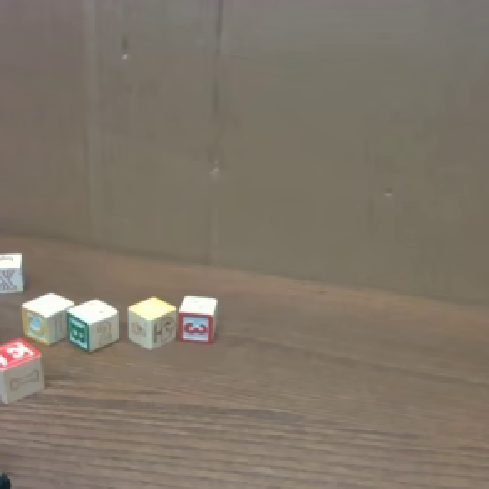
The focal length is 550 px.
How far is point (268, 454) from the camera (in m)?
0.364
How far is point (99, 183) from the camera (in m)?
0.625
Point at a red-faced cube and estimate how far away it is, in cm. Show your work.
Location: (198, 307)
Edges: (198, 297), (198, 342)
Size in the image = 342 - 297 = 45 px
Real size ~ 4.0 cm
Distance from the camera = focal length * real size / size in the image = 550 * 4.0 / 45 = 48.9 cm
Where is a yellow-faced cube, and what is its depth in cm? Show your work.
Location: (151, 315)
Edges: (153, 298), (153, 347)
Size in the image = 347 - 298 = 49 px
Real size ~ 4.2 cm
Distance from the camera = focal length * real size / size in the image = 550 * 4.2 / 49 = 47.1 cm
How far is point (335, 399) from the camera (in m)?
0.429
